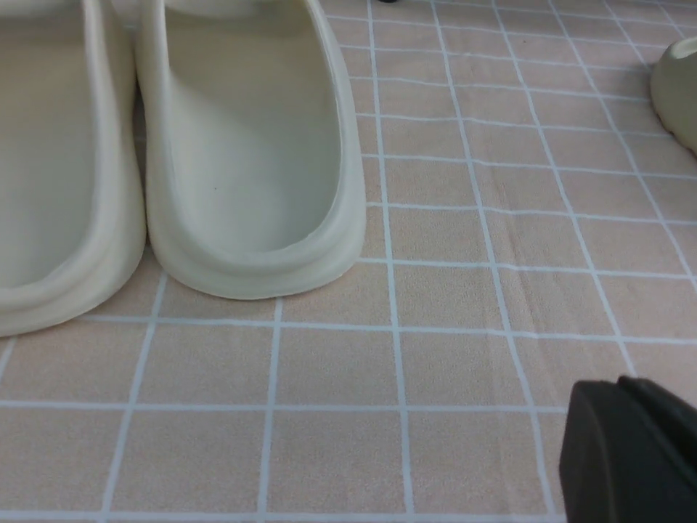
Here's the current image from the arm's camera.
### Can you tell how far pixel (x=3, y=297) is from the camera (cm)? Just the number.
23

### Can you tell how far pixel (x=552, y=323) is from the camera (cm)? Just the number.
28

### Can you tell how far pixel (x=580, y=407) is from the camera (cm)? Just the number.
11

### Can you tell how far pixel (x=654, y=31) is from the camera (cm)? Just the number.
49

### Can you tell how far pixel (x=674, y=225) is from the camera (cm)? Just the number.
33

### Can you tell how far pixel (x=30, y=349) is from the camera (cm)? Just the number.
24

